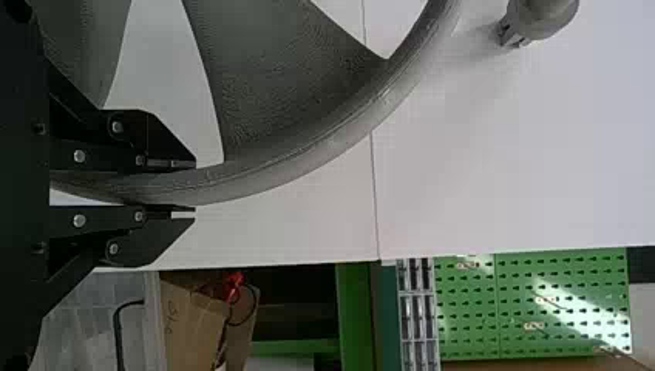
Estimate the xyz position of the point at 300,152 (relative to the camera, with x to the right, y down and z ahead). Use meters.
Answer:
(-0.011, -0.014, 0.126)

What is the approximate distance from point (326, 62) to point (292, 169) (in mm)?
53

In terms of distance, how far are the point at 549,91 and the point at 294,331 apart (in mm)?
1225

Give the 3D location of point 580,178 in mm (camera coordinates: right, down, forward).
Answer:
(330, -13, 434)

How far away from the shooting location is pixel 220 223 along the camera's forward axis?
0.46 metres

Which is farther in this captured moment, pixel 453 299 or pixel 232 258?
pixel 453 299

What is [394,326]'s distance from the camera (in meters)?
0.46

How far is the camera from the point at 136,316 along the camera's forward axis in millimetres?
771

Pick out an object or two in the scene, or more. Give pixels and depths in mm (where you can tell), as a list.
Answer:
- shaft (541, 16)
- wheel (309, 155): 128 mm
- cardboard box (192, 325): 790 mm

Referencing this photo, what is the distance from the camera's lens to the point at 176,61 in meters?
0.47

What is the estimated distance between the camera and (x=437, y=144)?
44.7 centimetres

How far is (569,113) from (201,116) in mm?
497

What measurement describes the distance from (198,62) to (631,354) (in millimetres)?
1767

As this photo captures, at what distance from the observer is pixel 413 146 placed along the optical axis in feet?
1.47

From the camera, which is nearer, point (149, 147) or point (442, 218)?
point (149, 147)

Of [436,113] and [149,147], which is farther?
[436,113]

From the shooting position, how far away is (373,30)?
454 mm

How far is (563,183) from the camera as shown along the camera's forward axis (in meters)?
0.43
